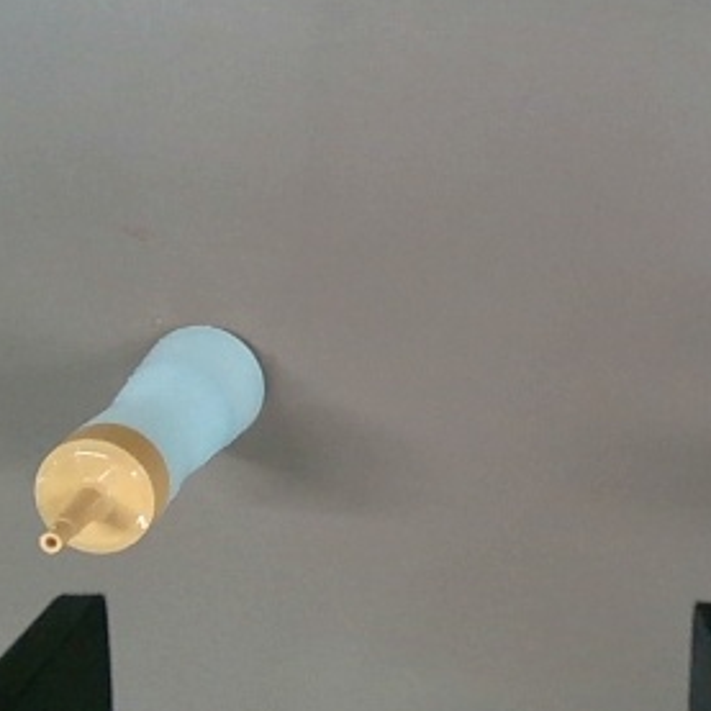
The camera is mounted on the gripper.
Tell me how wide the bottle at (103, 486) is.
The bottle at (103, 486): about 4.7 centimetres.
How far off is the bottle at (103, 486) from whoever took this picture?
Somewhere near 41.5 centimetres.
